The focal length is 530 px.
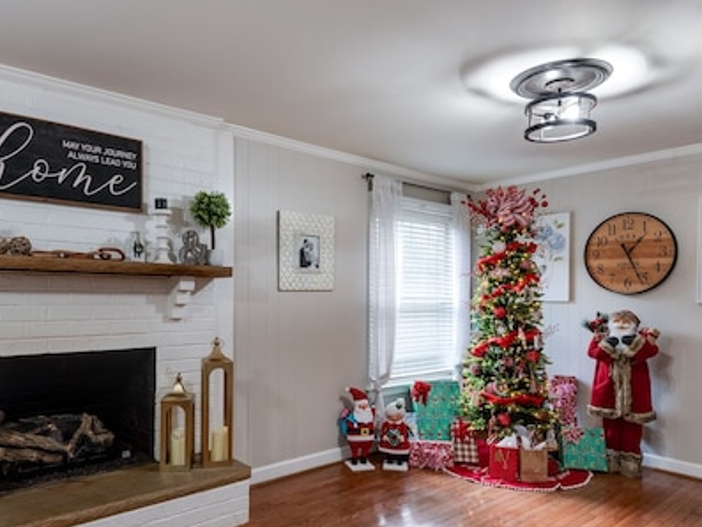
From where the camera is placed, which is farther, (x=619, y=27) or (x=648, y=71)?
(x=648, y=71)

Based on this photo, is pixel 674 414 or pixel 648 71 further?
pixel 674 414

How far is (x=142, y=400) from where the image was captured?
10.2 feet

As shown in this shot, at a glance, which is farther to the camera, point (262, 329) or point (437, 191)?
point (437, 191)

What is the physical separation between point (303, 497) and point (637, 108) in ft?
10.2

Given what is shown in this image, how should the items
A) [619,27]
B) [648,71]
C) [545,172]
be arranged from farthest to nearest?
1. [545,172]
2. [648,71]
3. [619,27]

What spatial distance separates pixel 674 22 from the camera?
2.31 m

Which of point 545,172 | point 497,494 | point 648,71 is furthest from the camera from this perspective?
point 545,172

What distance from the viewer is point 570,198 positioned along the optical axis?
4772mm

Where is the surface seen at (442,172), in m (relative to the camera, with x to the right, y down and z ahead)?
(0.80, -0.80, 4.91)

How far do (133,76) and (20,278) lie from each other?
3.92ft

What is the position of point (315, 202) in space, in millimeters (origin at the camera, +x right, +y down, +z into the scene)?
(-282, -450, 4058)

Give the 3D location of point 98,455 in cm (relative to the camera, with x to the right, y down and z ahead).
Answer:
(-148, 112, 292)

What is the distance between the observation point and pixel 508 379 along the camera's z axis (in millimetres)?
3873

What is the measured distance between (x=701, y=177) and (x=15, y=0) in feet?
14.2

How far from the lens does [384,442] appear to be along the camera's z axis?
13.3 ft

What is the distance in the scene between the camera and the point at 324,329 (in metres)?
4.07

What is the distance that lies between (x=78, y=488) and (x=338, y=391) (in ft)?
6.75

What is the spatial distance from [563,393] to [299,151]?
2.85 m

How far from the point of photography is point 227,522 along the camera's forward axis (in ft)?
9.37

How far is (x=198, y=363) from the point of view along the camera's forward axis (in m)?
3.30

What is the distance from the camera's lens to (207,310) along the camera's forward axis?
336 centimetres

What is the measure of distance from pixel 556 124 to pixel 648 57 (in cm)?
47
